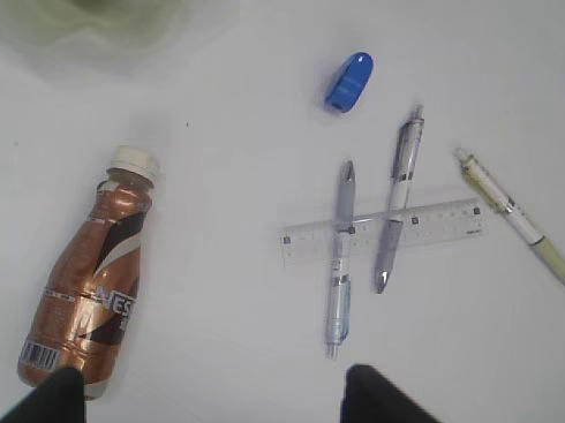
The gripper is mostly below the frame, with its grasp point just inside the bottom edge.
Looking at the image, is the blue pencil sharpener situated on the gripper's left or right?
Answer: Right.
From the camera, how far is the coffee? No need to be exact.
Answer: Roughly 34 cm.
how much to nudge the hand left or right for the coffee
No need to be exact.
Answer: Left: 7 cm.
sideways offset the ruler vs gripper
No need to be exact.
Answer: Right: 17 cm.
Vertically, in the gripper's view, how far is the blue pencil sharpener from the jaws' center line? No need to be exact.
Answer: Up: 4 cm.
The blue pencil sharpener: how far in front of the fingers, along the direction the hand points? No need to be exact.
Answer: Roughly 33 cm.
